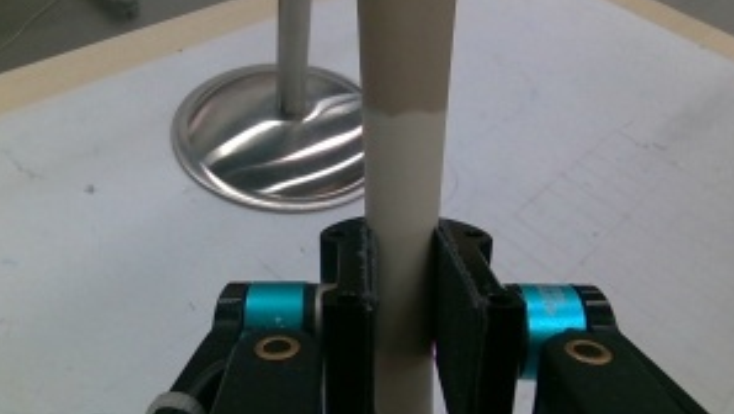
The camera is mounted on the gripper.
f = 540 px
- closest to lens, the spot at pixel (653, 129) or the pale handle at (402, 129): The pale handle at (402, 129)
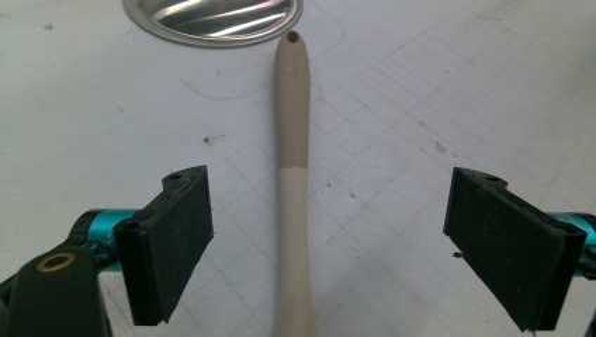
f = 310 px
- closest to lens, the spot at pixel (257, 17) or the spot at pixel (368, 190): The spot at pixel (368, 190)
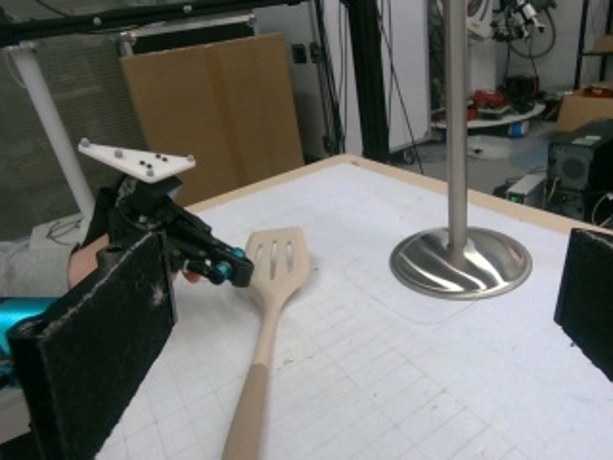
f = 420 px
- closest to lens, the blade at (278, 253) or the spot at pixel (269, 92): The blade at (278, 253)
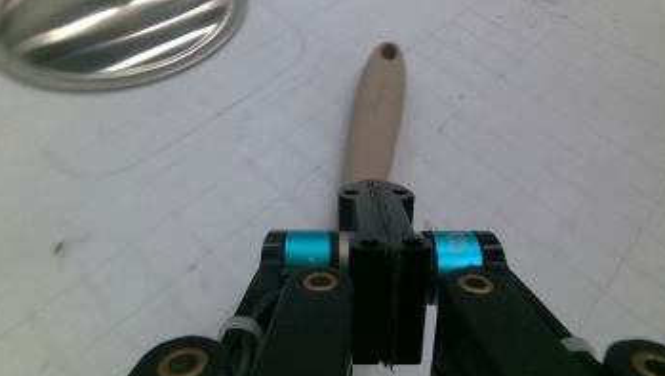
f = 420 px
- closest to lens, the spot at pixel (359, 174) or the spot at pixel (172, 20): The spot at pixel (359, 174)
